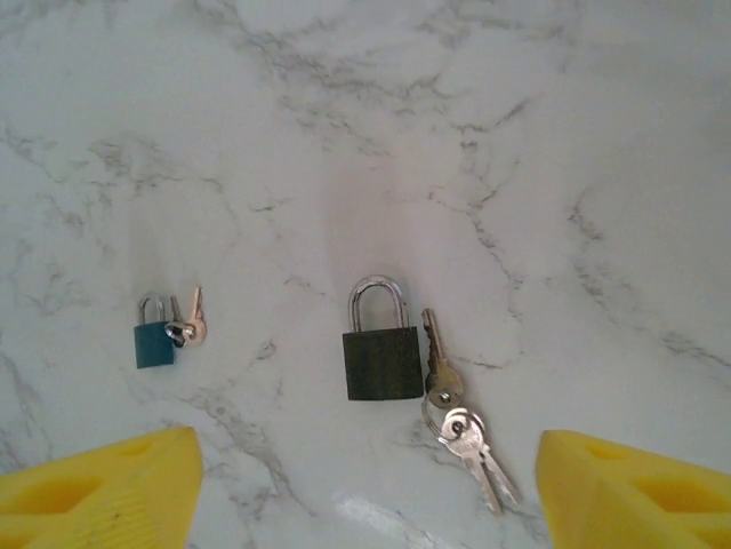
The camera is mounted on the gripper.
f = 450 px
Query: Moving the small blue padlock seen at (153, 345) horizontally to reach the silver key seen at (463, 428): right or left?
Result: right
Query: I need the small blue padlock seen at (153, 345) at the black padlock seen at (382, 357). Do I move it left or right in the picture?
Result: right
Query: Direction in the image for moving the silver key to the small blue padlock seen at (153, 345)? Answer up or down.
Result: up
Query: Estimate the width of the black padlock seen at (382, 357): is it above 7 cm?
Result: no
